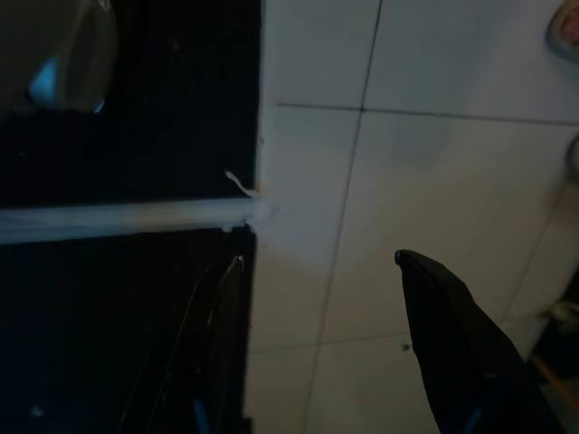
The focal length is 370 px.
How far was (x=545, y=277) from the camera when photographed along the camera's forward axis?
969 millimetres

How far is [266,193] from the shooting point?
69.6 cm

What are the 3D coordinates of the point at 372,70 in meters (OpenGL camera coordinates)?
(0.153, 0.263, -0.677)

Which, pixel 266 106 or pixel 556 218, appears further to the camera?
pixel 556 218

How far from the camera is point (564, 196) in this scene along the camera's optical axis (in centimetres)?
90.4

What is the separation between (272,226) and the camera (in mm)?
725

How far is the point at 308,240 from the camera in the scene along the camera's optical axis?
762 mm

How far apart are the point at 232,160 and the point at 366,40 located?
324 millimetres

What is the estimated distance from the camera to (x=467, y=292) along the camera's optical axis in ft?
0.275

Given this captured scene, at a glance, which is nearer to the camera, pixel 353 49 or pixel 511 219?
pixel 353 49

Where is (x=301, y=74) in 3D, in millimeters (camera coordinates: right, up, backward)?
(21, 243, -646)

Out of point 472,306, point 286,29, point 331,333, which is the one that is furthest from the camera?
point 331,333

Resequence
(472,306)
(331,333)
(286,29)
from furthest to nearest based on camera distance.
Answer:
(331,333) > (286,29) > (472,306)

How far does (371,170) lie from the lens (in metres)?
0.751

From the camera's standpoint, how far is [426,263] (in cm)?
9.5

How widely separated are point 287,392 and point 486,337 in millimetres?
926

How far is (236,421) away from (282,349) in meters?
0.229

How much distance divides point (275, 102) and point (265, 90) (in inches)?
1.10

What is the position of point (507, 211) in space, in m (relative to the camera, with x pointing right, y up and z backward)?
(0.530, 0.003, -0.888)

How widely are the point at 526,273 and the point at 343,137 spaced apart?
642 millimetres

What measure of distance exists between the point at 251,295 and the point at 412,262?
704 mm

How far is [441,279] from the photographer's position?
0.087 metres
